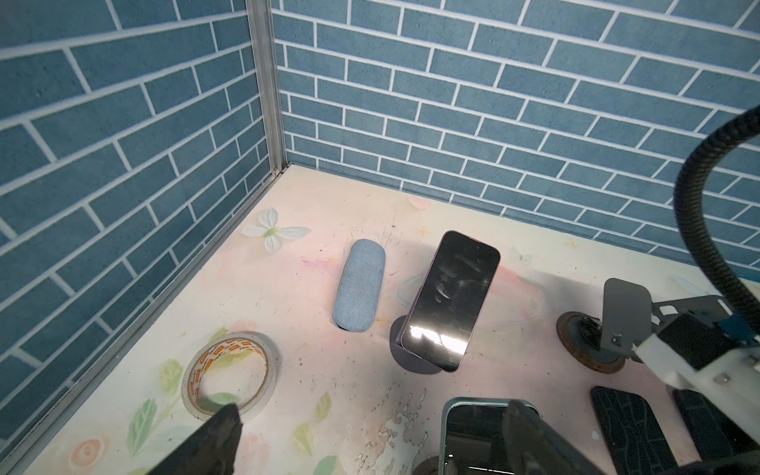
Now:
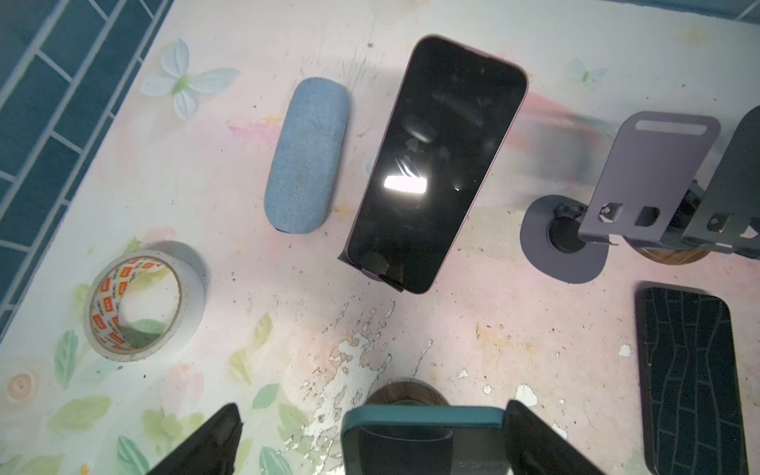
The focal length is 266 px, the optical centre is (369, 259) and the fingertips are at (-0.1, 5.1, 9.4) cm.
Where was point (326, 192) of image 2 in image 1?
[375, 305]
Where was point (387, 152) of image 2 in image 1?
[430, 280]
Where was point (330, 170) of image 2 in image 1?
[377, 292]
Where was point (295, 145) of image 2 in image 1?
[356, 275]
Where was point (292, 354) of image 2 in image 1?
[348, 428]
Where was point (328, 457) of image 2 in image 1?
out of view
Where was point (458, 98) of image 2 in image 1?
[467, 258]
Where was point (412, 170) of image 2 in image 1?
[444, 291]
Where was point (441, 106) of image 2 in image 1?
[458, 260]
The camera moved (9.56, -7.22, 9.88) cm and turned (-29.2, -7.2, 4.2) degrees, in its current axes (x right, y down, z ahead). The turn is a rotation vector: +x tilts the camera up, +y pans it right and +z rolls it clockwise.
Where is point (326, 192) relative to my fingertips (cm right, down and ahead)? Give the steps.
Same point in image 1: (375, 305)
Lens distortion: small
With the camera's turn undone = (375, 305) rotated by (29.2, 7.2, -4.2) degrees = (409, 163)
Parallax in x = 409 − 326 = 83 px
Pixels from centre = 409 − 369 = 40 px
Depth = (focal length × move right − pixels from centre × move ahead) / parallax = (266 × 9.56 − 40 × 9.88) / 83 = (2542.96 − 395.2) / 83 = 2147.76 / 83 = 25.9 cm
Right of the camera ≈ -4.2 cm
Down from the camera ≈ -6.1 cm
Offset = (right, down, depth) − fingertips = (-4.2, -6.1, 25.9) − (-0.1, 5.1, 9.4) = (-4.1, -11.2, 16.5) cm
Between the fingers? no
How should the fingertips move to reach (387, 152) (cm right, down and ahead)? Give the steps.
Same point in image 1: (430, 280)
Lens distortion: small
With the camera's turn undone = (430, 280) rotated by (29.2, 7.2, -4.2) degrees = (472, 128)
Parallax in x = 472 − 387 = 85 px
Pixels from centre = 472 − 369 = 103 px
Depth = (focal length × move right − pixels from centre × move ahead) / parallax = (266 × 9.56 − 103 × 9.88) / 85 = (2542.96 − 1017.64) / 85 = 1525.32 / 85 = 17.9 cm
Right of the camera ≈ 1.2 cm
Down from the camera ≈ -6.7 cm
Offset = (right, down, depth) − fingertips = (1.2, -6.7, 17.9) − (-0.1, 5.1, 9.4) = (1.3, -11.8, 8.5) cm
Between the fingers? no
